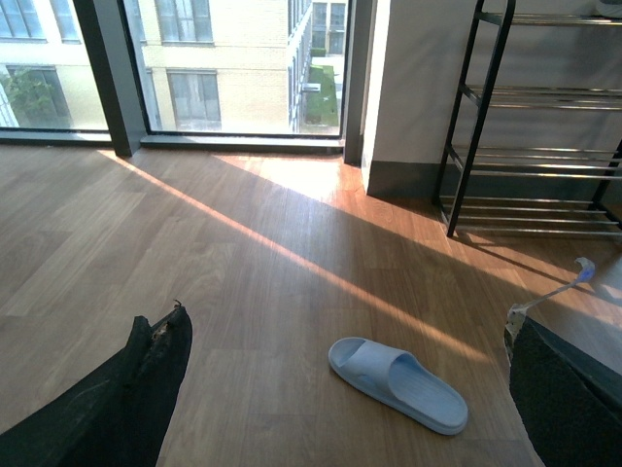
How far off is the spot at [445, 442] from whoever took this picture? Tell me briefly. I'd estimate 576 millimetres.
How far is the spot at [107, 440] from where the picture was taken? Tell me briefly. Somewhere near 64 millimetres.
I'd like to know the distance between the spot at [445, 442] and the spot at [299, 440]. Tell me briefly. Best guess: 218 millimetres.
Measured from the camera, is the spot at [478, 43] farther than the spot at [294, 25]? No
depth check: the spot at [536, 440] vs the spot at [299, 440], which is farther
Tell me briefly. I'd go with the spot at [299, 440].
Does the gap between the lens and the spot at [282, 128] exceed 3000 millimetres? No
What is the Euclidean distance between the spot at [107, 440] and the spot at [536, 440]? Tell me briefly. ~89 millimetres
How far is it from the spot at [478, 43] over to the spot at [282, 128]? Tell me briefly. ~805 millimetres
